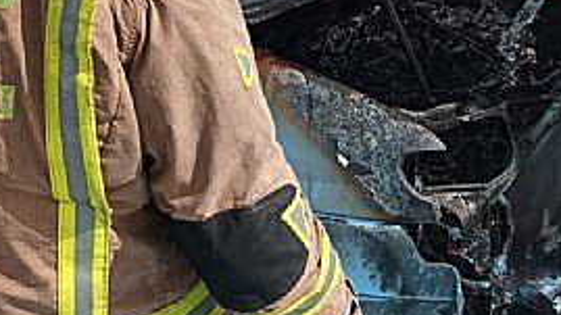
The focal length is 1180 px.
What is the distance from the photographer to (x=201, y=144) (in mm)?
1566

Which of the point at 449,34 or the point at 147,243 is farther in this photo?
the point at 449,34

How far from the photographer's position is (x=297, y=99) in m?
2.98

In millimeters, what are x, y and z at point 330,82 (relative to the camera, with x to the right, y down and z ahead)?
(126, -189, 2976)

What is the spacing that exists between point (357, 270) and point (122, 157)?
1.59m

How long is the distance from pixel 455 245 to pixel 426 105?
553 mm

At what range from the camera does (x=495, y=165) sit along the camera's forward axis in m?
3.48

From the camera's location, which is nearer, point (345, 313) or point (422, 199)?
point (345, 313)

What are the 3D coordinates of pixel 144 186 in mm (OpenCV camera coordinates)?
(-180, 39, 1617)

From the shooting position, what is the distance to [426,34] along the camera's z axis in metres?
4.00

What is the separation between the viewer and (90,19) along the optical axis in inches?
58.2

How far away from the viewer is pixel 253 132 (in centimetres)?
160

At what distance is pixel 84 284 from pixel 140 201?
0.46ft

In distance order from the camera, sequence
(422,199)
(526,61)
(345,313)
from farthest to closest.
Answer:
1. (526,61)
2. (422,199)
3. (345,313)

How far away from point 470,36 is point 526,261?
89cm

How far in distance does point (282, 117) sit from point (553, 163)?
97 cm

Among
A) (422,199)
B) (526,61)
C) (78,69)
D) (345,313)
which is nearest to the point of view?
(78,69)

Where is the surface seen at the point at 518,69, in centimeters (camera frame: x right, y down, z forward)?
(79, -29, 387)

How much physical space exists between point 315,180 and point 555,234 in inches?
39.1

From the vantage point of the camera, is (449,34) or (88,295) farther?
(449,34)

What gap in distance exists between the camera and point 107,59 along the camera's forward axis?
1491mm

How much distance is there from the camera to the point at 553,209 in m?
3.59

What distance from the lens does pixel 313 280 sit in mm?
1757
